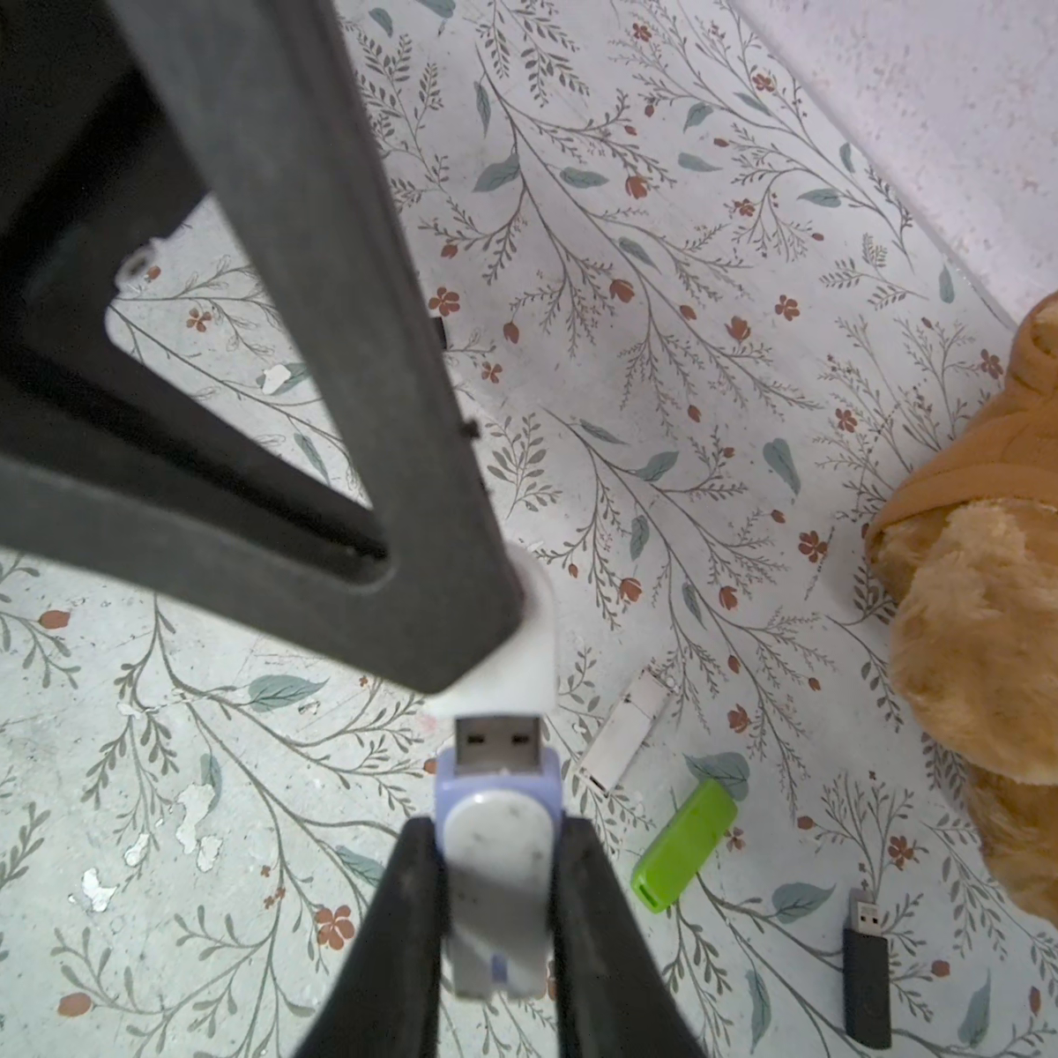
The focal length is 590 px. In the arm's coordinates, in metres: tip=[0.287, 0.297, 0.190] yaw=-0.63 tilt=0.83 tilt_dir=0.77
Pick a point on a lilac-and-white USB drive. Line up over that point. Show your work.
Lilac-and-white USB drive: pixel (495, 869)
Going straight down, the gripper lands at: (501, 855)
Gap right in the image ≈ -0.003 m
Gap up in the image ≈ -0.001 m
Image right, in the arm's axes = (cos(yaw), sin(yaw)) = (cos(-0.63), sin(-0.63)) = (0.808, -0.589)
Image up, in the arm's axes = (-sin(yaw), cos(yaw)) = (0.589, 0.808)
Move = gap right × image right + gap up × image up = -0.003 × (0.808, -0.589) + (-0.001) × (0.589, 0.808) = (-0.003, 0.001) m
Goal = tip + move = (0.287, 0.297) + (-0.003, 0.001) = (0.284, 0.298) m
Length of the move = √((-0.003)² + 0.001²) = 0.003 m
Lined up before the move (within 0.02 m)? 0.003 < 0.02, so yes
